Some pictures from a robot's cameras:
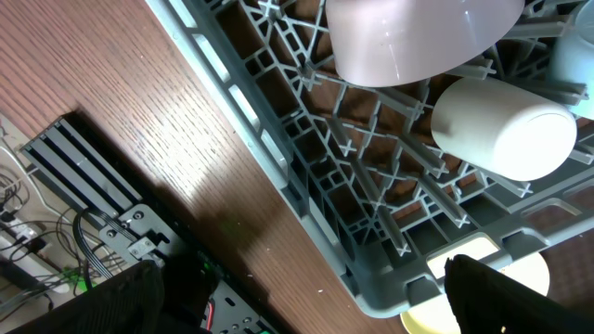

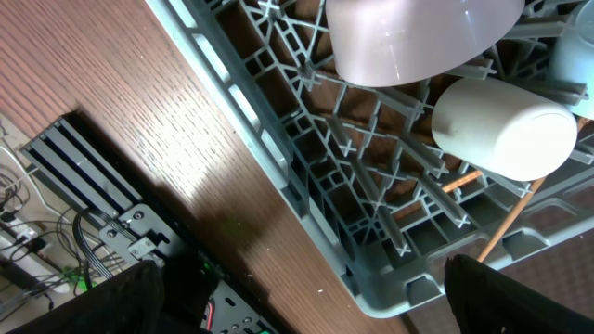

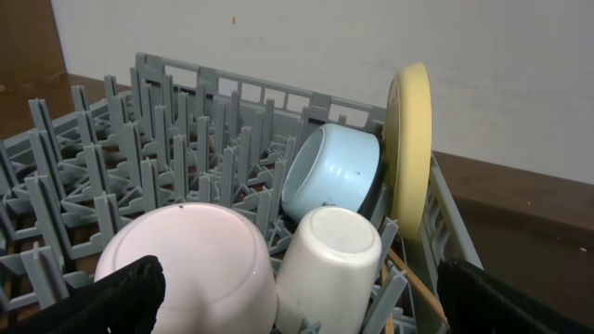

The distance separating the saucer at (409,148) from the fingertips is 7.0 inches.
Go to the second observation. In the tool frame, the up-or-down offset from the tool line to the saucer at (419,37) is 2.5 inches up.
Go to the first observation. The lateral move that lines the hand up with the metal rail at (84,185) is 8.4 inches to the left.
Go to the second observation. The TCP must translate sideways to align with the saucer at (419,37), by 2.5 inches to the right.
